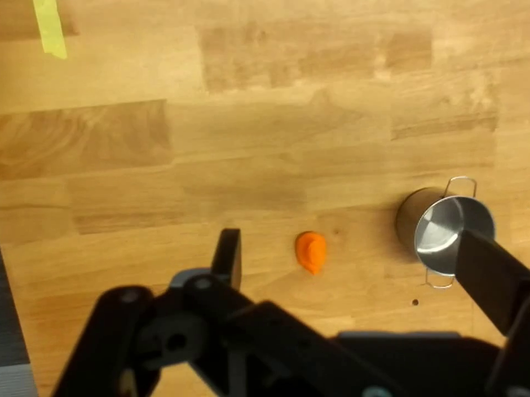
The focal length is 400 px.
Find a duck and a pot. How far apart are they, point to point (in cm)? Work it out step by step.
Duck: pixel (311, 251), depth: about 50.4 cm
Pot: pixel (442, 231), depth: about 52.2 cm
Difference across the image: about 17.2 cm
Depth difference = 52.2 - 50.4 = 1.8 cm
Straight-line distance = sqrt(difference across the image^2 + depth difference^2) = sqrt(17.2^2 + 1.8^2) = 17.3 cm
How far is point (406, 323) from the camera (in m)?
0.552
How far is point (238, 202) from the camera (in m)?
0.503
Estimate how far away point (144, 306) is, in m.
0.104
